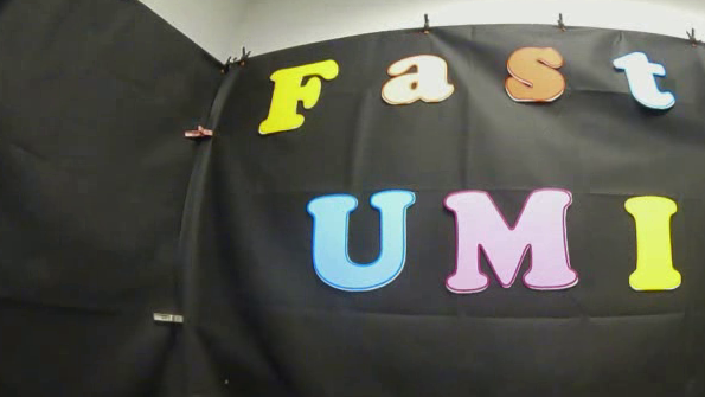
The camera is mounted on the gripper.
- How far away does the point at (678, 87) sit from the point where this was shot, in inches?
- about 39.0 inches
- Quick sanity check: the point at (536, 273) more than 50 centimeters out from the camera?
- yes
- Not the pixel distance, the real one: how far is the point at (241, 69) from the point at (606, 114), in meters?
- about 1.771 meters
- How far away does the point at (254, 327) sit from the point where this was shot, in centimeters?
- about 115.9 centimeters
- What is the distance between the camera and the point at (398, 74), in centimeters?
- about 147.8 centimeters
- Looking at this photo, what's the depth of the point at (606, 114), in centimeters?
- about 105.9 centimeters
